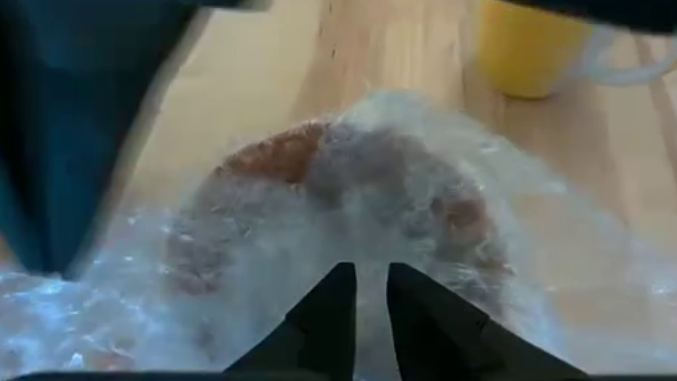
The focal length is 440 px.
Between pixel (536,223) and pixel (66,94), the object deeper in the scene is pixel (536,223).
Pixel (66,133) has a depth from the camera of seven centimetres.
Pixel (268,116) is at a depth of twenty-seven centimetres.
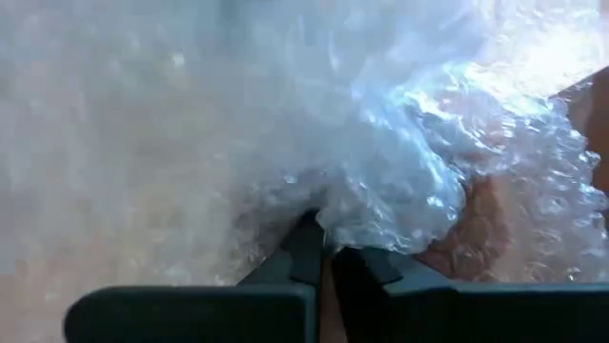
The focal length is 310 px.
Between pixel (522,309) and pixel (301,271), the object deeper in the scene is pixel (301,271).
Pixel (110,298) has a depth from the camera of three centimetres.
Pixel (393,288) is at a depth of five centimetres.
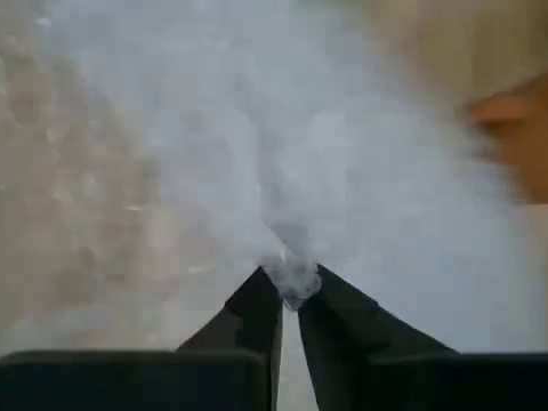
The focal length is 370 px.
Between pixel (204,183) and pixel (526,337), the object deeper in the scene is pixel (526,337).
Pixel (506,316) has a depth from the camera of thirty-two centimetres.
Pixel (114,154) is at a depth of twenty-one centimetres.
